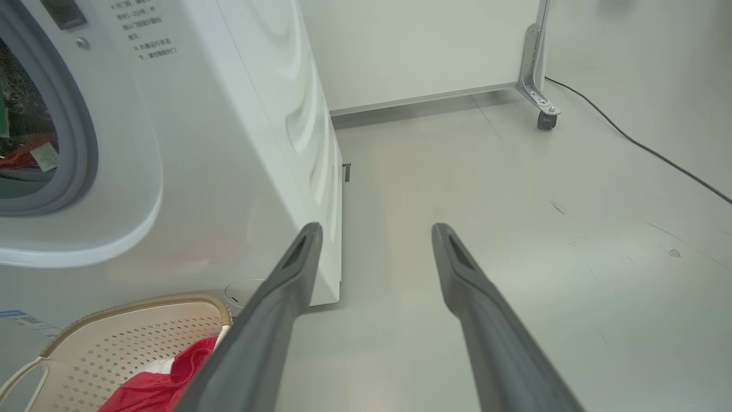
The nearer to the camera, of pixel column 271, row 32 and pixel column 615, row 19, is pixel column 271, row 32.
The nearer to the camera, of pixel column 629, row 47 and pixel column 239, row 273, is pixel column 239, row 273.
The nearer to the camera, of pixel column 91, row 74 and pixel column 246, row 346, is pixel column 246, row 346.
